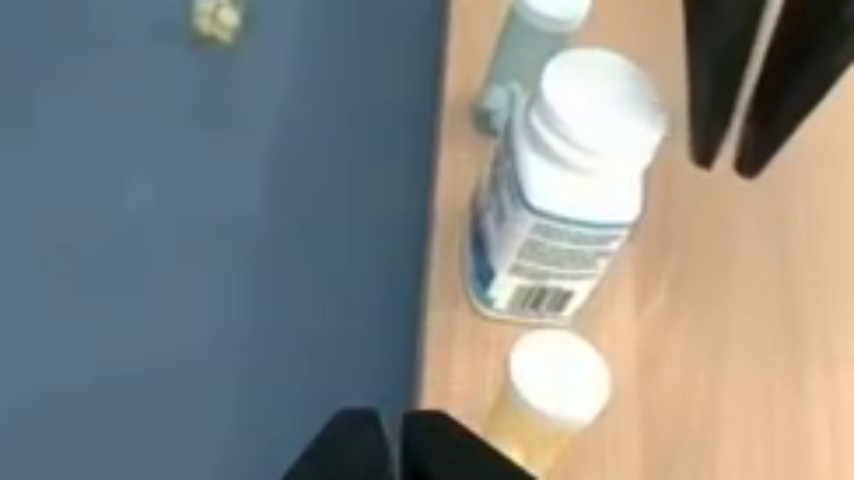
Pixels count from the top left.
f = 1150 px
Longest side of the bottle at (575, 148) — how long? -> 8.9 centimetres
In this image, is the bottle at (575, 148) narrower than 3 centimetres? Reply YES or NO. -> NO
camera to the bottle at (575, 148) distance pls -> 32.1 centimetres
